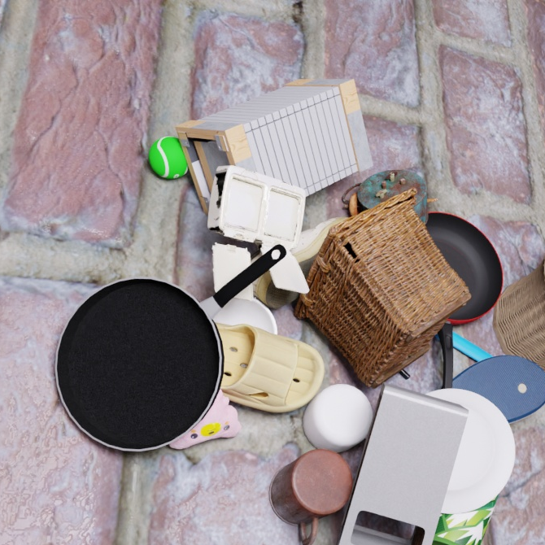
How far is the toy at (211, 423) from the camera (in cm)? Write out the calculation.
Opposite edges: (223, 393), (170, 448)
Real size across the line of sight: about 10.5 cm
Size in pixels = sqrt((223 - 170)^2 + (448 - 393)^2) = 76 px
Focal length: about 750 px
Distance = focal length * real size / size in pixels = 750 * 10.5 / 76 = 103.6 cm
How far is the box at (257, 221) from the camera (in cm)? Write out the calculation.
Opposite edges: (217, 167), (306, 292)
Real size across the line of sight: about 21.5 cm
Size in pixels = sqrt((306 - 217)^2 + (292 - 167)^2) = 153 px
Distance = focal length * real size / size in pixels = 750 * 21.5 / 153 = 105.4 cm
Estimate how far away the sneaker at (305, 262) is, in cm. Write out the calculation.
Opposite edges: (346, 217), (263, 304)
Real size across the line of sight: about 19.0 cm
Size in pixels = sqrt((346 - 263)^2 + (304 - 217)^2) = 120 px
Distance = focal length * real size / size in pixels = 750 * 19.0 / 120 = 118.8 cm
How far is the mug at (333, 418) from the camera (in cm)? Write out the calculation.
Opposite edges: (302, 418), (373, 418)
Real size across the line of sight: about 10.5 cm
Size in pixels = 373 - 302 = 71 px
Distance = focal length * real size / size in pixels = 750 * 10.5 / 71 = 110.9 cm
